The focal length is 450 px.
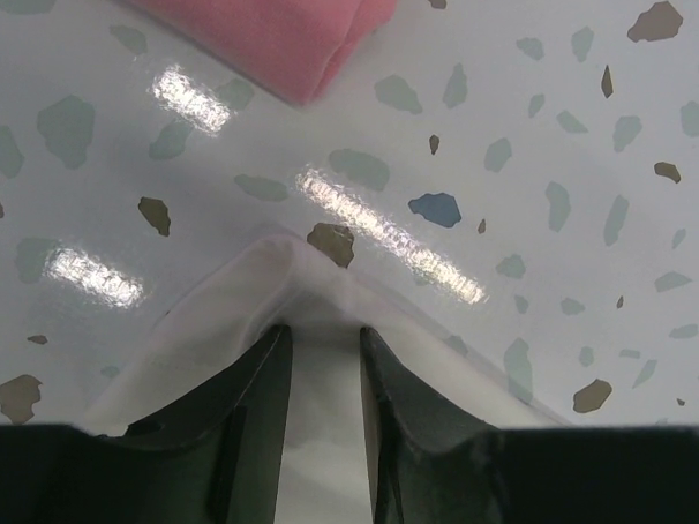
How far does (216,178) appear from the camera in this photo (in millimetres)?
137

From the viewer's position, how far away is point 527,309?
17.2cm

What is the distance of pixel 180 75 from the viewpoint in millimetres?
129

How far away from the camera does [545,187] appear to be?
163 millimetres

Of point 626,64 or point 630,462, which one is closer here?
point 630,462

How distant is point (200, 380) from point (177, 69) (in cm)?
9.8

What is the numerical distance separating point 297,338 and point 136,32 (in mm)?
104

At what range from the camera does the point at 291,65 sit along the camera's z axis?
4.49 inches

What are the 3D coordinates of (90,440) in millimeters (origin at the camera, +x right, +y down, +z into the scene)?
(-21, 15, 37)

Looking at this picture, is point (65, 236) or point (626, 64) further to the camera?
point (626, 64)

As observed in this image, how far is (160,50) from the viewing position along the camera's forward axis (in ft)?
0.41

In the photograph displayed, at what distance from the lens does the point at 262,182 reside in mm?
140

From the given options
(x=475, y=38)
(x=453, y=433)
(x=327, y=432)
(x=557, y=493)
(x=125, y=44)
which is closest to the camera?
(x=557, y=493)

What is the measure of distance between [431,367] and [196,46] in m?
0.13

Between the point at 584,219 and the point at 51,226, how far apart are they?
180 millimetres

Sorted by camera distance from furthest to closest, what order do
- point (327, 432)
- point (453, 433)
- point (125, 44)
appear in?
point (327, 432), point (125, 44), point (453, 433)

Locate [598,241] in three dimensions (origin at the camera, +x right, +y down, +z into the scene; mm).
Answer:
(96, -8, 173)

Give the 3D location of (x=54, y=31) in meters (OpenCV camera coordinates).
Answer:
(-0.080, -0.062, 0.120)

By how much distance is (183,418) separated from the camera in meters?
0.08

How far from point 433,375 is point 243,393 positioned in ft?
0.32

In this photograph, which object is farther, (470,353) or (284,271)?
(470,353)

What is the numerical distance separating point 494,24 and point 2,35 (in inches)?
5.62

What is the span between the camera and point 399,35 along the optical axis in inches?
5.51
